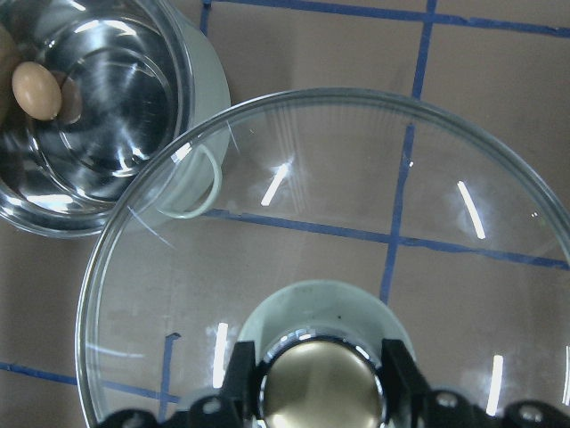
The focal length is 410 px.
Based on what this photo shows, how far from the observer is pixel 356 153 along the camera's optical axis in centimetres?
43.8

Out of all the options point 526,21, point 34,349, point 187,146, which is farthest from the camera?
point 34,349

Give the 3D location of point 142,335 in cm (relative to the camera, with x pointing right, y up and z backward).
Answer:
(-15.0, -12.6, -43.0)

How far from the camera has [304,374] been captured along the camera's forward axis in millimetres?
135

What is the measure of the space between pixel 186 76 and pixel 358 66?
0.200 metres

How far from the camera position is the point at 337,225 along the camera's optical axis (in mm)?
467

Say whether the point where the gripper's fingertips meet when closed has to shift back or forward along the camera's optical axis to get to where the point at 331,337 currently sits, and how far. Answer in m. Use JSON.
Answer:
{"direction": "back", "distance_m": 0.020}

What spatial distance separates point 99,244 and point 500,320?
428 mm

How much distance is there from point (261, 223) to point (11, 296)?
0.337 metres

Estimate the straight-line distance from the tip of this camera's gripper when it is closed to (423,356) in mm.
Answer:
359

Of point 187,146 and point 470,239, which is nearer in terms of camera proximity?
point 187,146

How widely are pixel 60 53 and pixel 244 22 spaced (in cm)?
19.6

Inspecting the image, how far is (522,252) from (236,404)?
0.429 m

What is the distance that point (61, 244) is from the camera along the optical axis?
507 mm

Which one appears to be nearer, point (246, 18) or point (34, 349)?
point (246, 18)

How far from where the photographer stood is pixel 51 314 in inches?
20.36

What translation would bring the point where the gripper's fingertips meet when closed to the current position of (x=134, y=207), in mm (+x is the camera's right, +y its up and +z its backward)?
(-90, 61, -52)

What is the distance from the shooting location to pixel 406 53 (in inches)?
17.40

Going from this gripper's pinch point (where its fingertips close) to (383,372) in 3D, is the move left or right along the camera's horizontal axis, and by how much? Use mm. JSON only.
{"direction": "right", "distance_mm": 23}

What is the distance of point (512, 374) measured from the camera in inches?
18.23

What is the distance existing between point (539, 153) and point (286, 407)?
42.4cm

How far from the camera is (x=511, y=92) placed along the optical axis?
0.435 m

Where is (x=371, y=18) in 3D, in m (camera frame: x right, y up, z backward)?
(0.091, 0.209, -0.442)

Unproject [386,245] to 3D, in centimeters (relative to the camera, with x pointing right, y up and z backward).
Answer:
(11.2, -3.5, -46.4)

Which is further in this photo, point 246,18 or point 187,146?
point 246,18

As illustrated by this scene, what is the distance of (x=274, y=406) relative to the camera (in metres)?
0.134

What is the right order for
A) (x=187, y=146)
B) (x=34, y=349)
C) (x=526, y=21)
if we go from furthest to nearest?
(x=34, y=349) > (x=526, y=21) > (x=187, y=146)
